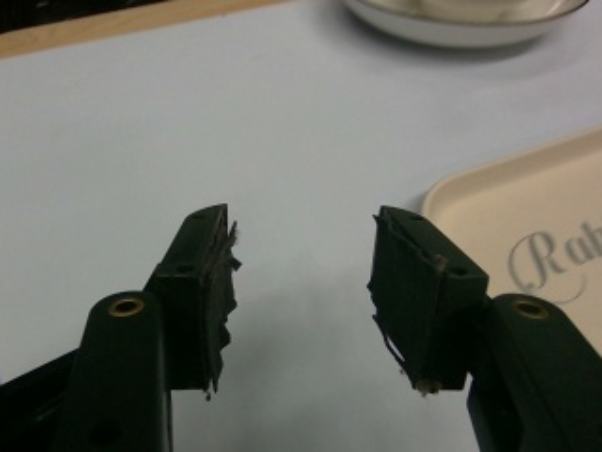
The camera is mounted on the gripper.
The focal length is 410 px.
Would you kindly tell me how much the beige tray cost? Sorry, I can't tell from the photo.
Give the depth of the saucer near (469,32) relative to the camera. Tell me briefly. Roughly 10.4 in from the viewpoint.
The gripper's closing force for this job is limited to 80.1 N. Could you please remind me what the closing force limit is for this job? The closing force is limited to 80.1 N.
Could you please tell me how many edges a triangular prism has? A triangular prism has nine edges.
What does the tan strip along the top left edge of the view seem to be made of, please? It seems to be made of wood.
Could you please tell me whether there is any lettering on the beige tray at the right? Yes, there is grey lettering on the tray.
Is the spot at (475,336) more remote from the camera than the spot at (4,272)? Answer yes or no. no
